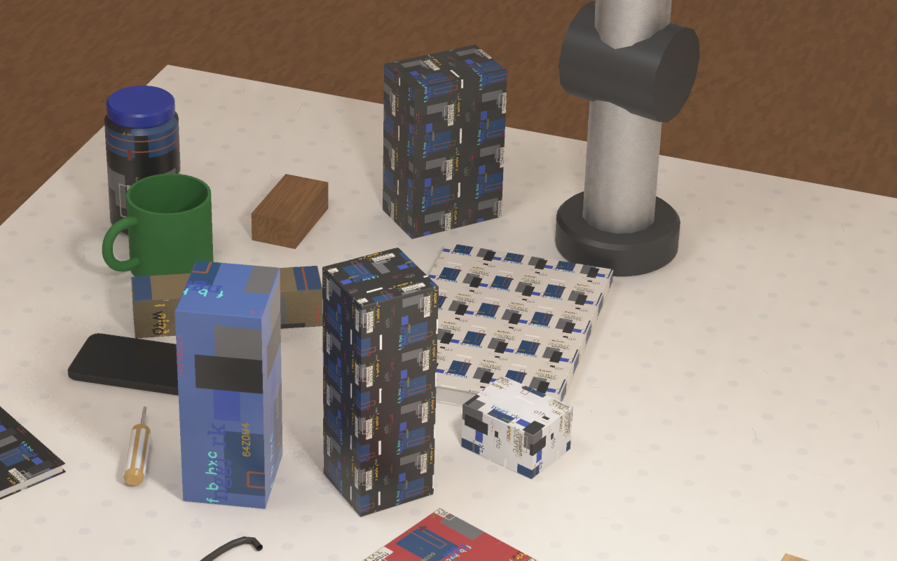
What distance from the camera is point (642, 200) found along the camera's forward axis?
7.284ft

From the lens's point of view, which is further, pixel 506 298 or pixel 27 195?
pixel 27 195

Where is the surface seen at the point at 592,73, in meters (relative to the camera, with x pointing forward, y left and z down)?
(2.149, -0.131, -0.188)

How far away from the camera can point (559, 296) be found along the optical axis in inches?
85.21

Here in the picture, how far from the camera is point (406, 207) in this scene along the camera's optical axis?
7.468 ft

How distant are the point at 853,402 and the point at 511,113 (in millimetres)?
1913

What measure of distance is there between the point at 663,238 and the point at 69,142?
1.777 m

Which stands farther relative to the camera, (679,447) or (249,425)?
(679,447)

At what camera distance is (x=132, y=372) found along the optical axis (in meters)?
2.060

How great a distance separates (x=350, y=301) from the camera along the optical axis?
5.950 ft

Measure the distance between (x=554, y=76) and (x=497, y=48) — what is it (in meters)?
0.143

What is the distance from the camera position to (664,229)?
2.240 metres

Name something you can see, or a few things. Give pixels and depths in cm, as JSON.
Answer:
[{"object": "box", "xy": [230, 383], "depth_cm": 184.9}, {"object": "book", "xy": [512, 320], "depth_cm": 212.8}]

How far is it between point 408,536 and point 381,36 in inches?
94.09

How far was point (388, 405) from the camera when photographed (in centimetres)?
185.9

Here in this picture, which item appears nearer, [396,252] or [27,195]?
[396,252]

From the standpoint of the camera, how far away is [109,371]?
2.060 meters

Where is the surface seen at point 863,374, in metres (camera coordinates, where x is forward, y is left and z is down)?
(2.098, -0.369, 0.084)
